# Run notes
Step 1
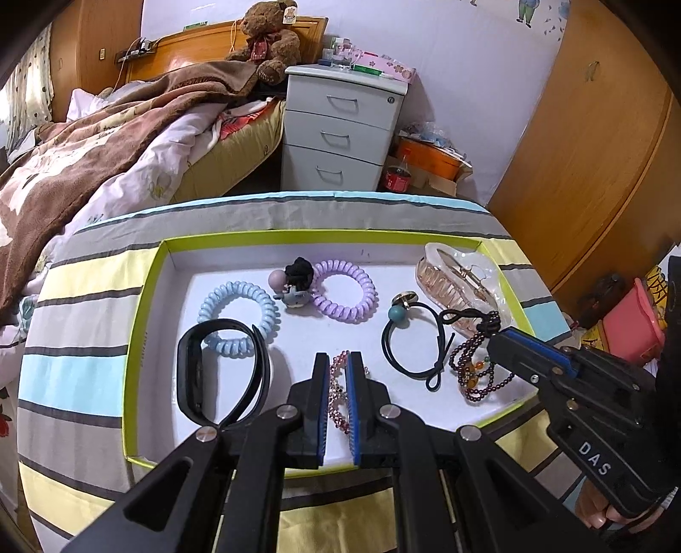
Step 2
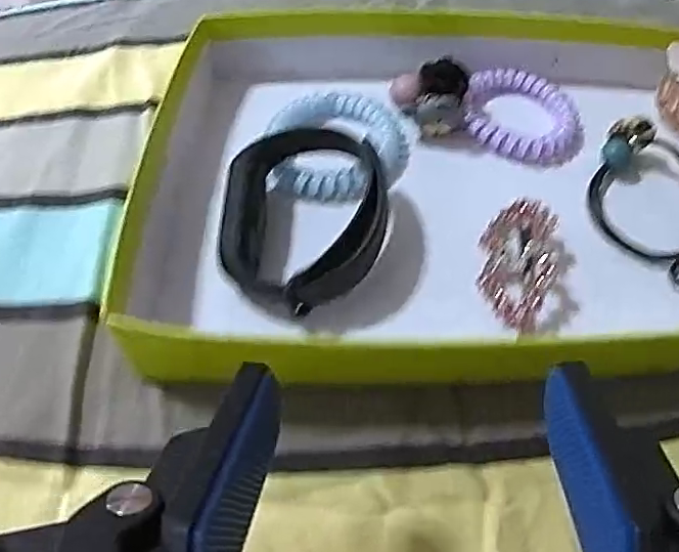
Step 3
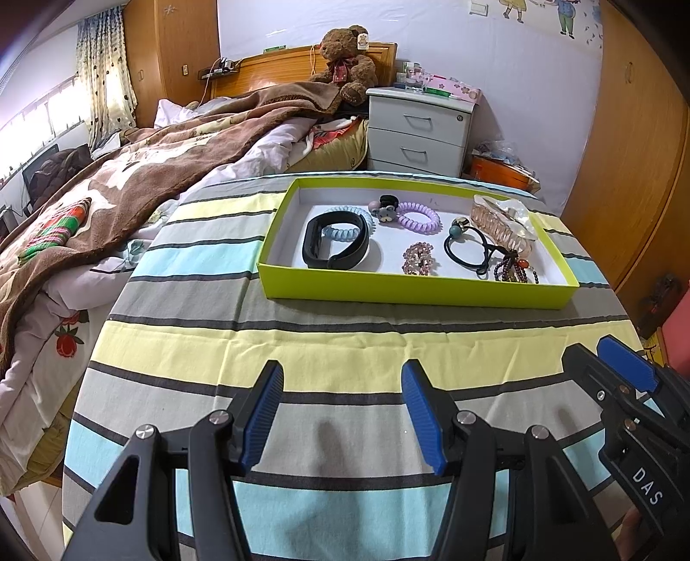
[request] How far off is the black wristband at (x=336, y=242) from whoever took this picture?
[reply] 24.0 cm
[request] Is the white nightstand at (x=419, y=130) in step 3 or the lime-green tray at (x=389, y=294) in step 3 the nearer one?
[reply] the lime-green tray
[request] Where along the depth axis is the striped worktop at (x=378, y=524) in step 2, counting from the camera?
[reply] 16.2 cm
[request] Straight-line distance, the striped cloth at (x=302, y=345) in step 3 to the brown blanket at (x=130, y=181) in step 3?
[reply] 72.9 cm
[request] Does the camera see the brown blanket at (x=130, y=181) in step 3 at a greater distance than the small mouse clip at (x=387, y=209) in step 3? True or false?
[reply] true
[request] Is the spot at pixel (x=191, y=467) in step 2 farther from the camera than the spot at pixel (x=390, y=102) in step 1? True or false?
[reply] false
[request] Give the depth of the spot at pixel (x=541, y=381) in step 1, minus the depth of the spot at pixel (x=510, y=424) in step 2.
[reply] -8.0 cm
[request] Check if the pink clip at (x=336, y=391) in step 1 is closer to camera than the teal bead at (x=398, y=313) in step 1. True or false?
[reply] true
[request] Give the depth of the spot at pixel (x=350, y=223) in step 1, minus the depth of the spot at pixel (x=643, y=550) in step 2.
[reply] 17.8 cm
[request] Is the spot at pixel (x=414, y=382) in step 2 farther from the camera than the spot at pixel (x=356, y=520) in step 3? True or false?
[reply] true
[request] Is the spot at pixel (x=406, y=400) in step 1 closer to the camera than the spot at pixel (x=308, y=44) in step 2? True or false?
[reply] true
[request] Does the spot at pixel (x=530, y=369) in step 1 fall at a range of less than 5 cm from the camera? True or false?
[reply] false
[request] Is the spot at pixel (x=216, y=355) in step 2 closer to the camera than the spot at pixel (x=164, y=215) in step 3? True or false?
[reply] true
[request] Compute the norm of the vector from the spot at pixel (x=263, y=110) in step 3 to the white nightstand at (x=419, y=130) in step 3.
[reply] 59.0 cm
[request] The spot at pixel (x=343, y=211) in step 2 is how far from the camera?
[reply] 22.0 cm
